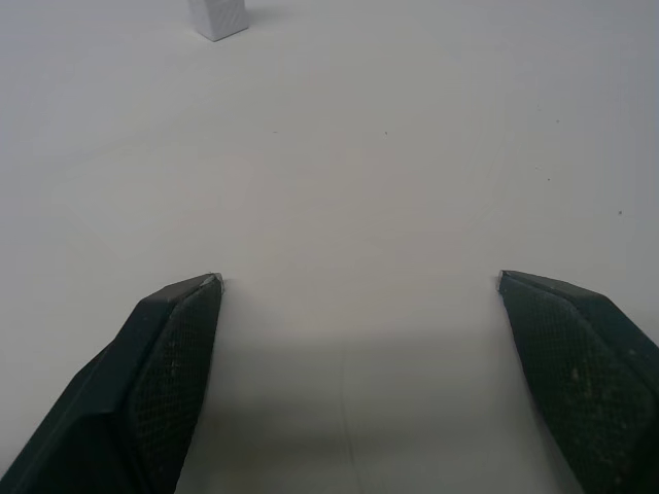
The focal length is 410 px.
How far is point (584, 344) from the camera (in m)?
0.067
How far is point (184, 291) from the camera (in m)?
0.080
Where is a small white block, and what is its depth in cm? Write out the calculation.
Position in the image: (218, 16)
Opposite edges: (191, 21), (248, 21)
Apparent span = 248 - 191 = 57 px
Physical span ≈ 2.6 cm
Distance from the camera = focal length · physical span / apparent span = 410 · 2.6 / 57 = 18.7 cm
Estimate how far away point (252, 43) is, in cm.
18.0
